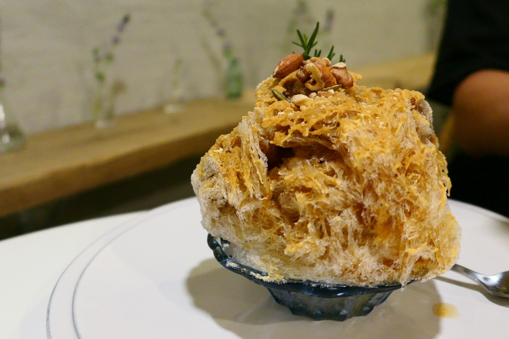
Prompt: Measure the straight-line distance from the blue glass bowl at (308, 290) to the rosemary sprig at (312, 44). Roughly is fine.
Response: 0.17 m

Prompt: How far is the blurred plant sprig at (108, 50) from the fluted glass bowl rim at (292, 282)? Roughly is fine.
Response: 0.58 m

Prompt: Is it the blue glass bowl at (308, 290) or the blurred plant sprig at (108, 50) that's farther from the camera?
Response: the blurred plant sprig

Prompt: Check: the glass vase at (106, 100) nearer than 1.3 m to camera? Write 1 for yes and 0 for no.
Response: 1

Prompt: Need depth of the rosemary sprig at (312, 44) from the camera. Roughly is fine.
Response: 0.36 m

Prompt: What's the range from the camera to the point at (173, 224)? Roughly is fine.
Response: 0.44 m

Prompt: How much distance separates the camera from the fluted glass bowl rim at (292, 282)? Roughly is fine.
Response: 0.30 m

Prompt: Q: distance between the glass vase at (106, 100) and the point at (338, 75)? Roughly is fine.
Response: 0.53 m

